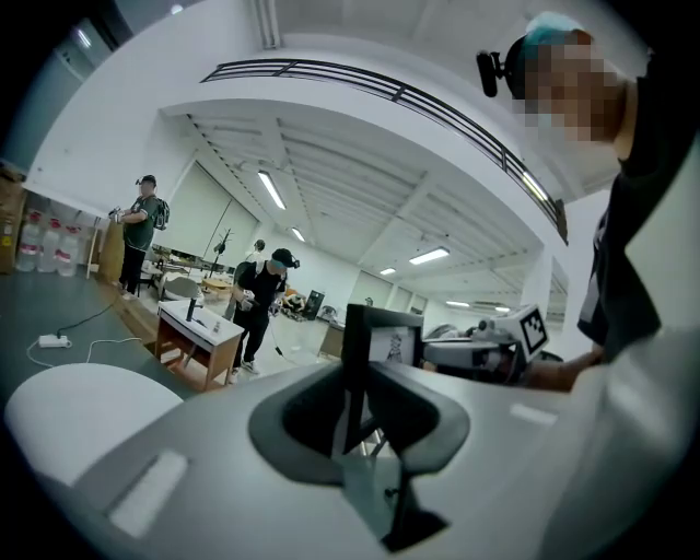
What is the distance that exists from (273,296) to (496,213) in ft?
8.104

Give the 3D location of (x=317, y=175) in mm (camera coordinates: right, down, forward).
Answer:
(-601, -1680, 2360)

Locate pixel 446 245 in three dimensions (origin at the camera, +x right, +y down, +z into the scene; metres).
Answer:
(1.728, -0.647, 2.846)

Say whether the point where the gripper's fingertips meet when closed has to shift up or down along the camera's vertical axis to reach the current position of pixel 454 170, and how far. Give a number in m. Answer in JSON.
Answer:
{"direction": "up", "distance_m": 0.989}

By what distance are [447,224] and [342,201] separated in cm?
187.9

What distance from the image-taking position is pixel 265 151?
2.046 metres

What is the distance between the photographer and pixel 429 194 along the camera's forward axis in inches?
73.51

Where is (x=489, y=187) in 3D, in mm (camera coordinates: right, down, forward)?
(1206, -830, 1121)

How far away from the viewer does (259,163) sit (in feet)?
7.935

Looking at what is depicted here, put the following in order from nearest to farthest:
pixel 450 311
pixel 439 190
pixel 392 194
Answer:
pixel 439 190, pixel 392 194, pixel 450 311

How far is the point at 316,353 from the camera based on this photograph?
3.170 m

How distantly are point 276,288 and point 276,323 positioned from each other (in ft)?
9.080

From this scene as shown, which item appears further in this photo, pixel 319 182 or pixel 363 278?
pixel 363 278

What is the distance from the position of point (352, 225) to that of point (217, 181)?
351.7 centimetres

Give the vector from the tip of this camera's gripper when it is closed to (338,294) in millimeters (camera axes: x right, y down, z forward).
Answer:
(-501, 394, 4749)

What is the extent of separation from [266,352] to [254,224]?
14.922 feet

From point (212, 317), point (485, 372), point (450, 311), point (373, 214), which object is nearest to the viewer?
point (485, 372)

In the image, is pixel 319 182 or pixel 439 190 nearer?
pixel 439 190

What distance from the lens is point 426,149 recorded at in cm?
106.4

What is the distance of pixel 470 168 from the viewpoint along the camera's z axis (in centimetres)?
110.4

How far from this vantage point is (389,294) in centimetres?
478.5

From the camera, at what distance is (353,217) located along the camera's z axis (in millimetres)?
3355

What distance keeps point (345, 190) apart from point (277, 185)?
5.482 ft

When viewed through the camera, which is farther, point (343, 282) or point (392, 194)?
point (343, 282)

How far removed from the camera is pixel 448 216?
2099mm

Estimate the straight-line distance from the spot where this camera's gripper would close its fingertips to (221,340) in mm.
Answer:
1272

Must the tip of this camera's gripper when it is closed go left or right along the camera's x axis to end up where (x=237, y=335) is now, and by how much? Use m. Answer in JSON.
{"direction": "left", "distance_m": 0.967}
